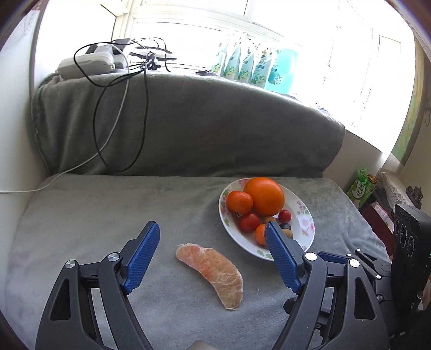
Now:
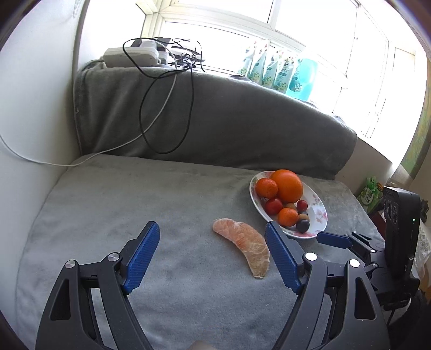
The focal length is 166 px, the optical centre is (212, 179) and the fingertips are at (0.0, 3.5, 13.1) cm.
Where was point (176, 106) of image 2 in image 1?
[131, 114]
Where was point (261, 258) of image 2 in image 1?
[232, 289]
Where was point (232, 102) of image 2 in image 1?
[196, 104]
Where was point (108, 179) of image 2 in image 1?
[71, 203]
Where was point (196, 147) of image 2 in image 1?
[159, 158]
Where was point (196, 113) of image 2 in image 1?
[154, 120]
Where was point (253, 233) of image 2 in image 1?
[222, 261]
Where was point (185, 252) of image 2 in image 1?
[147, 284]
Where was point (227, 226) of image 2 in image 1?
[191, 254]
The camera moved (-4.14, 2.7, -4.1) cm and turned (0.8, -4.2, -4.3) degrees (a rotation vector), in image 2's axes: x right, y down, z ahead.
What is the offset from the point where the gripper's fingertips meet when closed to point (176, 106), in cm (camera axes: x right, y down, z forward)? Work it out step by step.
Same point in image 1: (131, 114)
Lens distortion: too large to triangulate
Depth ≈ 29.9 cm
Right of the camera ≈ -7.1 cm
Down from the camera ≈ -14.4 cm
Offset = (right, down, depth) - fingertips = (-7.1, -14.4, 29.9) - (0.0, 3.5, 13.1) = (-7.1, -17.9, 16.8) cm
Between the fingers? no
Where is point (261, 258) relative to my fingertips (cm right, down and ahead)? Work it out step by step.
Same point in image 1: (232, 289)
Lens distortion: too large to triangulate
Depth ≈ 20.2 cm
Right of the camera ≈ 6.8 cm
Down from the camera ≈ 10.9 cm
Offset = (right, down, depth) - fingertips = (6.8, 10.9, 20.2) - (0.0, 3.5, 13.1) = (6.8, 7.4, 7.1) cm
Between the fingers? no
